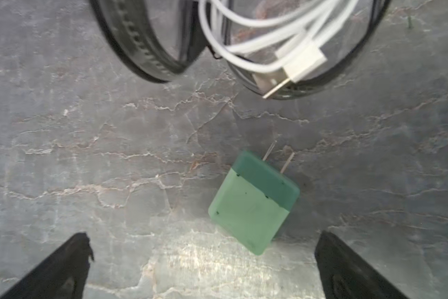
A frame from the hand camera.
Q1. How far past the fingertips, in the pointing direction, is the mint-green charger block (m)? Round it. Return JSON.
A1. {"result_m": 0.04}

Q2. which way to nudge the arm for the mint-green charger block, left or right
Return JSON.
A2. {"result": "right"}

